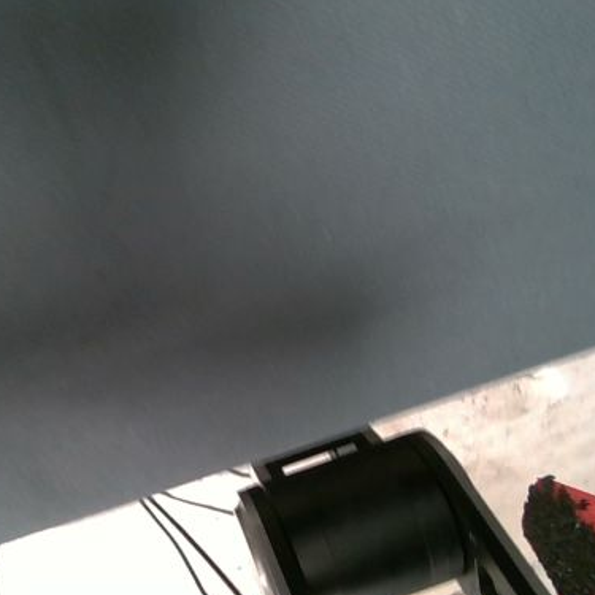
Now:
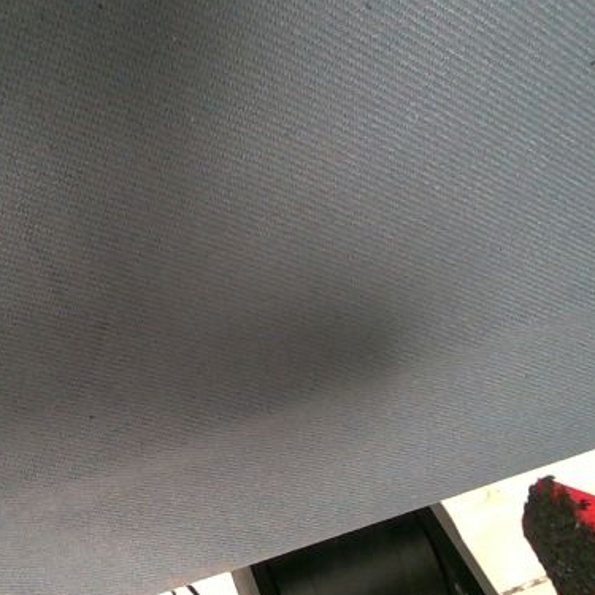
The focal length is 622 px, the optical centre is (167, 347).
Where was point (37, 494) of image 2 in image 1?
[43, 364]
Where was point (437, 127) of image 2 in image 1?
out of view
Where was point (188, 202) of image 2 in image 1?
[197, 16]
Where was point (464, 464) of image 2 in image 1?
[484, 351]
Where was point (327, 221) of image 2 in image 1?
[343, 47]
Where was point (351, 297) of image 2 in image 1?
[368, 142]
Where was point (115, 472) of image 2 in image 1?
[123, 341]
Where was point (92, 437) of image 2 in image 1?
[100, 297]
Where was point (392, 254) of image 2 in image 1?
[411, 92]
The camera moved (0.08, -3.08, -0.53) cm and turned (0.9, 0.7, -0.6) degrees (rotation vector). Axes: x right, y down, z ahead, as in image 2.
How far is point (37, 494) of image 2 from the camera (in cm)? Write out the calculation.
Match in image 1: (43, 364)
Lens distortion: small
Without the rotation = (43, 364) rotated by (-0.9, -0.7, 0.6) degrees = (35, 372)
Shift in y = 372 - 494 = -122 px
Pixels from centre = 372 - 347 = 25 px
Depth = (focal length × move down - pixels from centre × move ahead) / shift = (622 × (-3.08) - 25 × (-0.53)) / (-122) = (-1915.76 - (-13.25)) / (-122) = -1902.51 / (-122) = 15.6 cm
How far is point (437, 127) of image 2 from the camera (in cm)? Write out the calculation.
Match in image 1: out of view, so can't triangulate
Depth ≈ 12.1 cm
